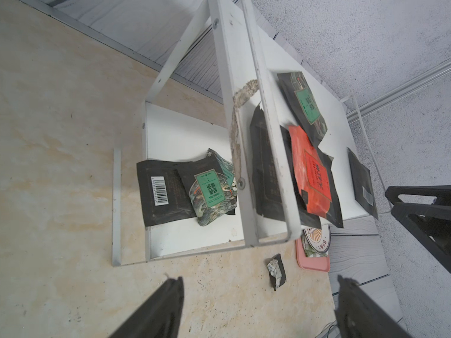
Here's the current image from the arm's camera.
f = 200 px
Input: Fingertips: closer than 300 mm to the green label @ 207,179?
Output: Yes.
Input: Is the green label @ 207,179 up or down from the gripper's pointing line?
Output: Down.
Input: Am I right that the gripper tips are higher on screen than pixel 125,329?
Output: Yes.
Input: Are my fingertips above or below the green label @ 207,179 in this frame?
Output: Below.
